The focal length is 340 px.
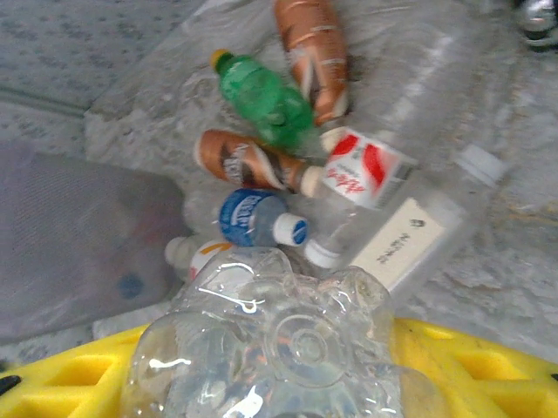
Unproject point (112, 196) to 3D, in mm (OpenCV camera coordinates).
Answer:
(-209, -16, 423)

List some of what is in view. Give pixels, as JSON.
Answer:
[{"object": "clear plastic bottle", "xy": [279, 348]}]

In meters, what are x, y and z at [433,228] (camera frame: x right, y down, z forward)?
(0.105, 0.013, 0.232)

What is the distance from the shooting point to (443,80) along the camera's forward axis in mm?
265

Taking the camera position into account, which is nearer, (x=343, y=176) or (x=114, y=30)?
(x=343, y=176)

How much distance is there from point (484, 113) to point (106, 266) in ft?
1.35

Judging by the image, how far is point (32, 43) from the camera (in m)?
0.59

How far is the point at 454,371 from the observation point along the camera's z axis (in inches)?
2.50

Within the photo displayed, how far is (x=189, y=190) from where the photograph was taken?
1.673 ft

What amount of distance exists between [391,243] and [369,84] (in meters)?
0.13

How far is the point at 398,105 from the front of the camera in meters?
0.25

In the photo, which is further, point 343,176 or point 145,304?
point 145,304

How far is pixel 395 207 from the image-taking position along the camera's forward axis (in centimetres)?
25.1

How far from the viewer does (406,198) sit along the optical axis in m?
0.24

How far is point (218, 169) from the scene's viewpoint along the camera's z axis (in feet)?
1.25

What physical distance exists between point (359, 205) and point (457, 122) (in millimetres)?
108

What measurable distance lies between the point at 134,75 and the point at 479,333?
67.1cm

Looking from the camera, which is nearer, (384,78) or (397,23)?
(384,78)
